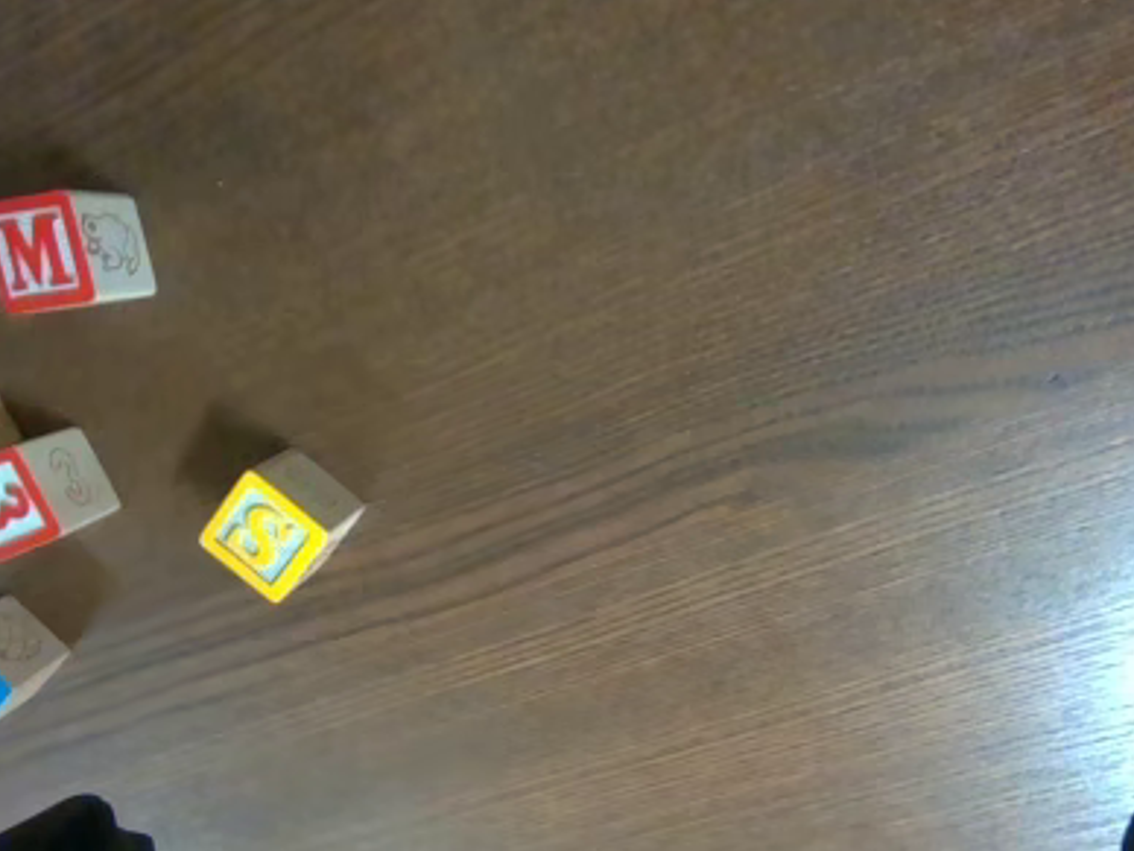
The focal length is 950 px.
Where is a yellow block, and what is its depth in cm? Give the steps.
Location: (261, 536)
Endpoints: (223, 505), (307, 572)
Apparent size = sqrt((307 - 223)^2 + (572 - 505)^2) = 107 px
True size ≈ 3.1 cm
Distance from the camera = focal length * true size / apparent size = 950 * 3.1 / 107 = 27.5 cm
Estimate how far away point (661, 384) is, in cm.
28.2
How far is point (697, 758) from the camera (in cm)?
31.6
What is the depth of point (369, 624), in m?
0.318
